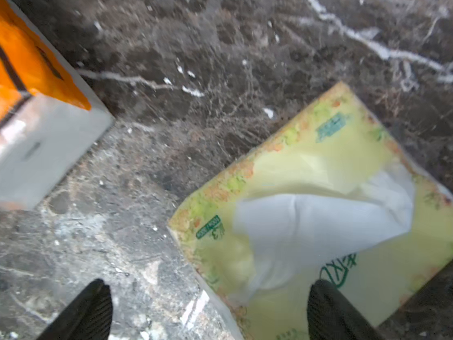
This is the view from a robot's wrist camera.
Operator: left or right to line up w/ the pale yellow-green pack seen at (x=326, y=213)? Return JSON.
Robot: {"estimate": "right"}
